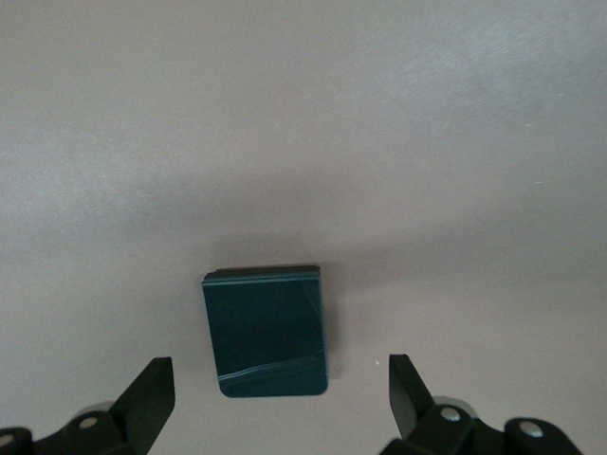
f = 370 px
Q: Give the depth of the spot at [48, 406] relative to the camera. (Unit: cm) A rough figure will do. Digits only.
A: 27
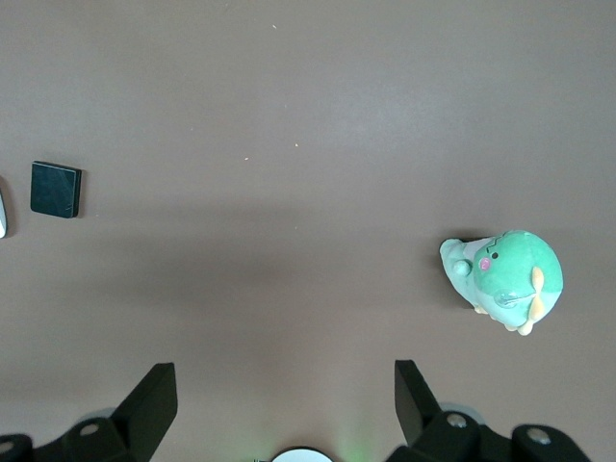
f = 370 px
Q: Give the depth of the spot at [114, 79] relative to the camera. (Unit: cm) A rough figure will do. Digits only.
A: 58
